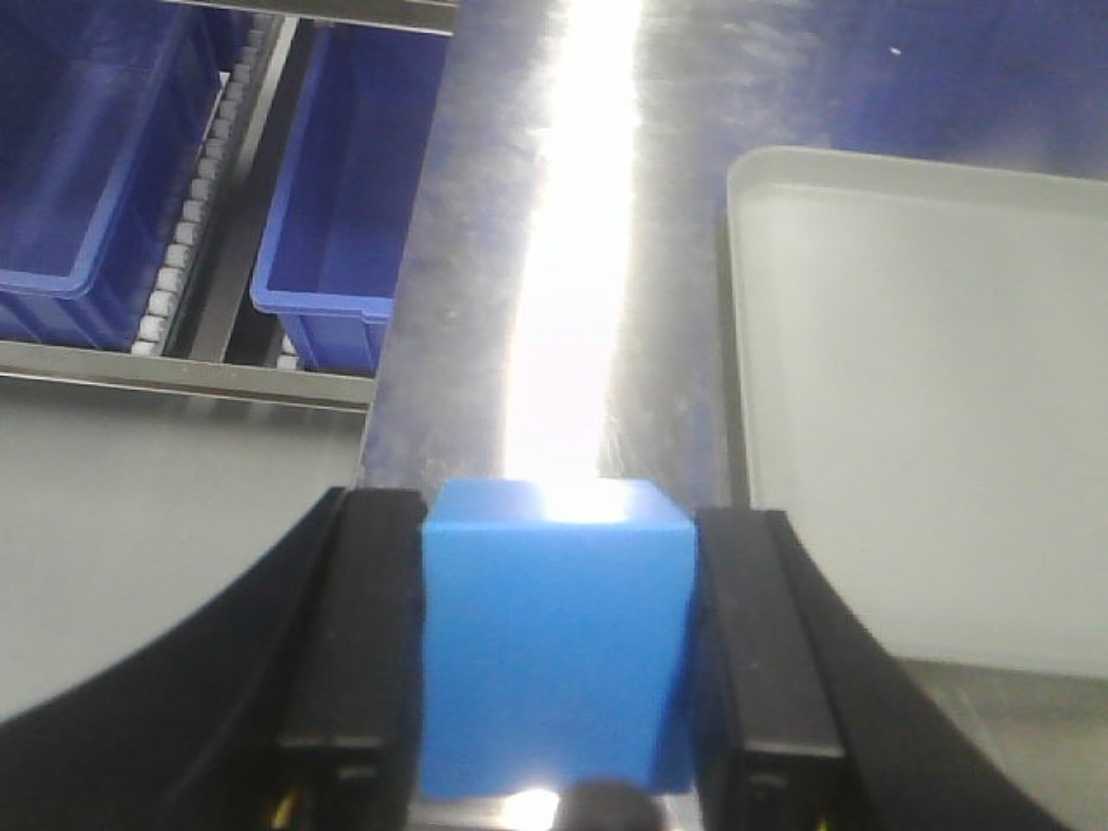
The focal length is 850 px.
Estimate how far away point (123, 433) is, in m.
1.158
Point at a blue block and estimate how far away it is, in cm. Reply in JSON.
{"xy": [560, 587], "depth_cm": 10.6}
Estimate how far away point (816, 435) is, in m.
0.327
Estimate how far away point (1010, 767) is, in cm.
27.0
